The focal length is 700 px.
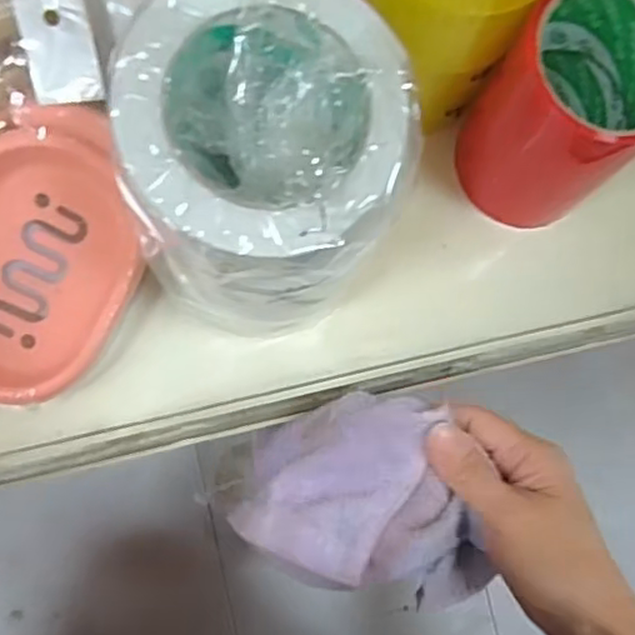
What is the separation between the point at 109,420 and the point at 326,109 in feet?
0.728

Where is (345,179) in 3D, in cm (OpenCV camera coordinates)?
(1.1, -5.1, 27.3)

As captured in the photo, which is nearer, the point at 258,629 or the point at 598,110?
the point at 598,110

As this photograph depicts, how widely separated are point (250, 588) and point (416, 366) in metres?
0.231

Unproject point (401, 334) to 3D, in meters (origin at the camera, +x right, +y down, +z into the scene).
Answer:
(0.053, 0.012, 0.441)

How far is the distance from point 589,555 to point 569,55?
277 millimetres

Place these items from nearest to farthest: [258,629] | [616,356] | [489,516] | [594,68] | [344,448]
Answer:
[489,516] → [344,448] → [594,68] → [258,629] → [616,356]

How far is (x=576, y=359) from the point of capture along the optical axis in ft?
2.056

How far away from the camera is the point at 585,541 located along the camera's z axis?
0.324 meters

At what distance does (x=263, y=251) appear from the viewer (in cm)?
26.6

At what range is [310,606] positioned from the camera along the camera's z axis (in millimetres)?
532

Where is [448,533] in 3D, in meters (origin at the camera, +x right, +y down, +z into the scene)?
(0.067, 0.111, 0.348)

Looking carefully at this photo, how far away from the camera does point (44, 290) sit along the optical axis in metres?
0.398

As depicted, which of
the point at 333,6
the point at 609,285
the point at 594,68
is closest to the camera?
the point at 333,6

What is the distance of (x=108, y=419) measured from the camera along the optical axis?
16.08 inches

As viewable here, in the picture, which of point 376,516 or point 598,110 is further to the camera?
point 598,110

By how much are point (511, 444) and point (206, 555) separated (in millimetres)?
287

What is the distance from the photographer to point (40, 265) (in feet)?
1.305

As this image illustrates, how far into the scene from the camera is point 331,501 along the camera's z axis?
1.199ft

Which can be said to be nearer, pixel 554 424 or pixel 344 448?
pixel 344 448

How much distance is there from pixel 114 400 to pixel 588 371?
421mm

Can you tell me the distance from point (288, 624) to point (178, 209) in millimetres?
384

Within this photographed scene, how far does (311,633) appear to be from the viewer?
52.7cm
